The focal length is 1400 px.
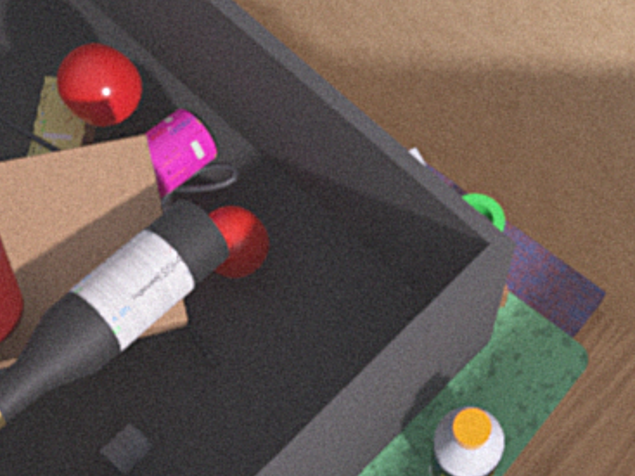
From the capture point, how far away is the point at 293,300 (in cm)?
125.2

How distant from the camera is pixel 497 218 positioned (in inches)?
49.69

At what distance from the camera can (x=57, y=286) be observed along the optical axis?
112.0cm

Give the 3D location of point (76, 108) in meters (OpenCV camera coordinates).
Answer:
(-0.211, -0.114, 1.237)

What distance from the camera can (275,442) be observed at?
1.20 m

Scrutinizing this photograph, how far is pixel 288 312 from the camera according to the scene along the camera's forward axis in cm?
124.7

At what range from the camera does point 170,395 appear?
1.22m

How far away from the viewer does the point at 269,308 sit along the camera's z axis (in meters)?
1.25

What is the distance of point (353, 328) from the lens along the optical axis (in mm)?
1240

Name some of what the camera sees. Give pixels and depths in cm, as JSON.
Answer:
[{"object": "bottle", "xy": [104, 312], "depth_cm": 105.0}]

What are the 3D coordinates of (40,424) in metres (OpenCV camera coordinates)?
(-0.236, 0.160, 1.213)
